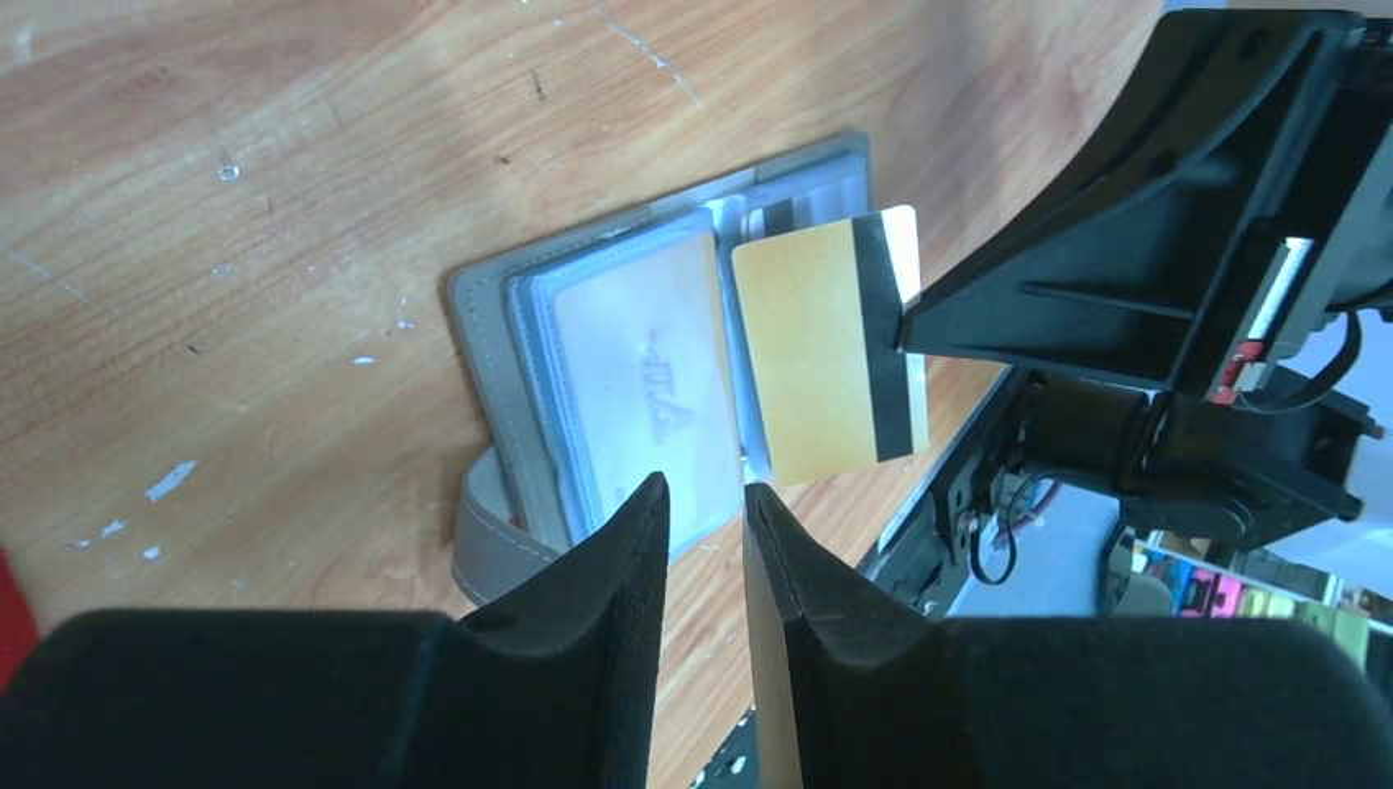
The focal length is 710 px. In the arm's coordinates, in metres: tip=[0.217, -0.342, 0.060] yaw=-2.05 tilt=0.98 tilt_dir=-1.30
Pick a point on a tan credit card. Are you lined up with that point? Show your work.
Tan credit card: at (825, 278)
Spot straight below the gripper: (588, 445)
Error right in the image ≈ 0.073 m
Error up in the image ≈ 0.037 m
Image right, in the arm's axes = (cos(yaw), sin(yaw)) = (cos(-2.05), sin(-2.05)) = (-0.461, -0.887)
Image up, in the arm's axes = (-sin(yaw), cos(yaw)) = (0.887, -0.461)
Move = error right × image right + error up × image up = 0.073 × (-0.461, -0.887) + 0.037 × (0.887, -0.461) = (-0.001, -0.082) m
Target = tip + move = (0.217, -0.342) + (-0.001, -0.082) = (0.216, -0.424) m
Distance to move = √((-0.001)² + (-0.082)²) = 0.082 m
Lined up (within 0.02 m)? 0.082 ≥ 0.02, so no
